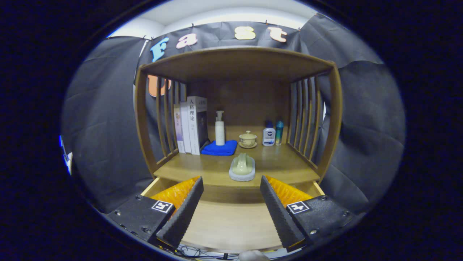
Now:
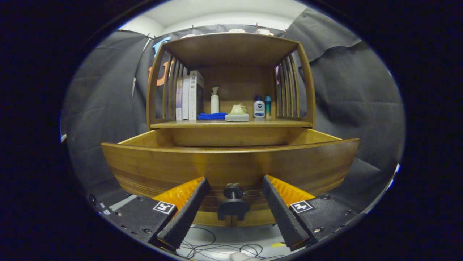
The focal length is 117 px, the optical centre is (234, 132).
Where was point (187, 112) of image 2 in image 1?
[189, 147]
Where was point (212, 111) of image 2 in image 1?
[217, 141]
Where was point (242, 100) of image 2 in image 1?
[250, 125]
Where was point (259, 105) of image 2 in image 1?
[269, 133]
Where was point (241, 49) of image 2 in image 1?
[251, 66]
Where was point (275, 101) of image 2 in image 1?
[287, 126]
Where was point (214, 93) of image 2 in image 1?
[218, 118]
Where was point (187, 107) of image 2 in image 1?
[188, 141]
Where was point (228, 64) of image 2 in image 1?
[234, 79]
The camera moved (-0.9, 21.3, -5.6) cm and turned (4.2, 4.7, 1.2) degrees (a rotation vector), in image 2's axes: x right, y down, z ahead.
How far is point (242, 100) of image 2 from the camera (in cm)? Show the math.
Match in image 1: (250, 125)
Lens distortion: too large to triangulate
Estimated depth ≈ 65.3 cm
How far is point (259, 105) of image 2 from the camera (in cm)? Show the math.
Match in image 1: (269, 133)
Lens distortion: too large to triangulate
Estimated depth ≈ 61.5 cm
